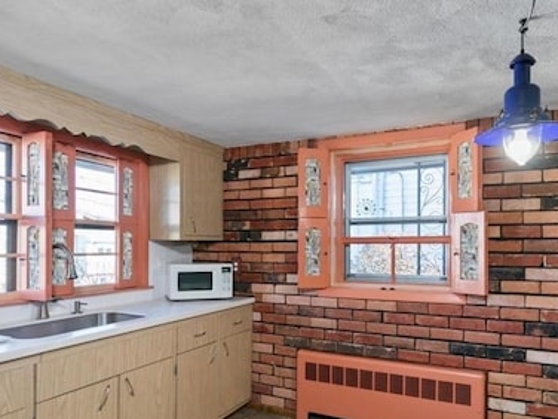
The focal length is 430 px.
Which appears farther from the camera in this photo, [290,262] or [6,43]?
[290,262]

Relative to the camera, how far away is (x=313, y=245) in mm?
3432

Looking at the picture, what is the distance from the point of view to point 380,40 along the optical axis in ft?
6.26

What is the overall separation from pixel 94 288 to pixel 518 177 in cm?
299

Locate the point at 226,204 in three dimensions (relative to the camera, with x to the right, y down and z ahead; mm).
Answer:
(-469, -34, 3919)

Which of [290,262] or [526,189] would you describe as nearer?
[526,189]

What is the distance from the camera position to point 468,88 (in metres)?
2.44

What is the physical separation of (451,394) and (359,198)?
5.29 feet

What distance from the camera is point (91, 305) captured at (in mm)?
2955

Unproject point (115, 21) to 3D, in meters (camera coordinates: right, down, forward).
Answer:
(-0.64, -0.72, 1.78)

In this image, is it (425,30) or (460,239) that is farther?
(460,239)

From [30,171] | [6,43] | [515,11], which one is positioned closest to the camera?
[515,11]

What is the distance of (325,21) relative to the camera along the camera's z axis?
1.75m

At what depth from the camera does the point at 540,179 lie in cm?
276

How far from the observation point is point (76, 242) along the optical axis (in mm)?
3024

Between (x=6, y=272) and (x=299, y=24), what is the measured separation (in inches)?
86.2

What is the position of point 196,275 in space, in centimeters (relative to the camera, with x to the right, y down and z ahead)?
(-65, 54, 344)

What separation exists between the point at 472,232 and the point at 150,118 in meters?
2.31

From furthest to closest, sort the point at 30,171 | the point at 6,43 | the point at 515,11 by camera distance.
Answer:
the point at 30,171
the point at 6,43
the point at 515,11

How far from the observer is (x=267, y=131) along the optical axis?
11.1 ft

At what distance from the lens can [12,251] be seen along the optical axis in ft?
8.67

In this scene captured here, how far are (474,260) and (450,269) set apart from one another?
1.00ft

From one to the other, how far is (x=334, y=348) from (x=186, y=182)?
1.76m
